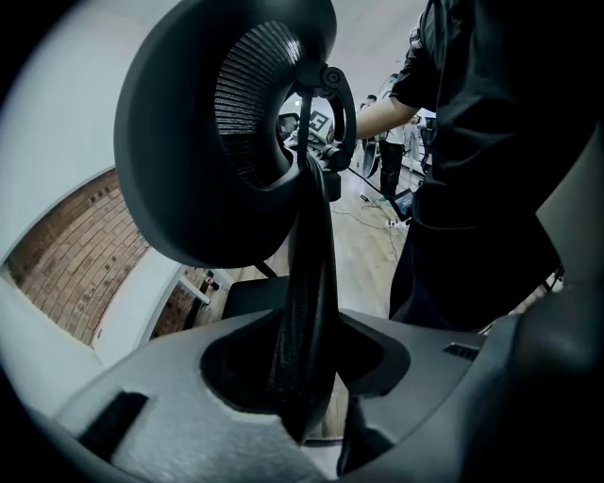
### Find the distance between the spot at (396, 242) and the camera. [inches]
52.0 inches

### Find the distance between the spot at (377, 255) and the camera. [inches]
49.9 inches

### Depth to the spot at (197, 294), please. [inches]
44.3 inches

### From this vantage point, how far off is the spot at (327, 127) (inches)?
12.4 inches

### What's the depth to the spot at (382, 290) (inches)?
39.8 inches

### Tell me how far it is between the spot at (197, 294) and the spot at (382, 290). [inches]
64.7 inches

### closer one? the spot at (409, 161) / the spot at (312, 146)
The spot at (312, 146)

